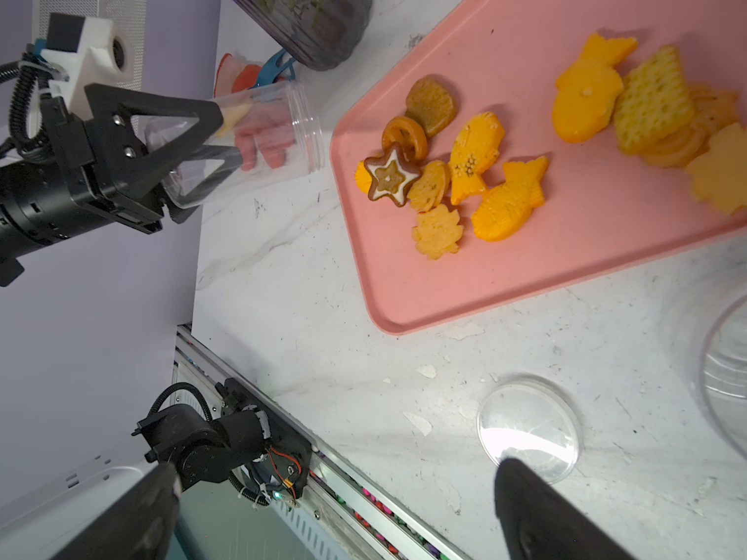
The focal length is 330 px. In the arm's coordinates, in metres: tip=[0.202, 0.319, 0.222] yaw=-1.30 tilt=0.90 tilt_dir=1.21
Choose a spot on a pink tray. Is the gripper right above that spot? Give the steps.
Pink tray: at (430, 287)
Where the gripper would land: (539, 370)
Error right in the picture ≈ -0.084 m
Error up in the picture ≈ 0.057 m
Picture right, in the arm's axes = (cos(yaw), sin(yaw)) = (cos(-1.30), sin(-1.30)) = (0.267, -0.964)
Picture up, in the arm's axes = (-sin(yaw), cos(yaw)) = (0.964, 0.267)
Move = error right · picture right + error up · picture up = -0.084 · (0.267, -0.964) + 0.057 · (0.964, 0.267) = (0.033, 0.096) m
Goal = tip + move = (0.202, 0.319) + (0.033, 0.096) = (0.235, 0.415) m
Distance to move = √(0.033² + 0.096²) = 0.102 m
Lined up (within 0.02 m)? 0.102 ≥ 0.02, so no
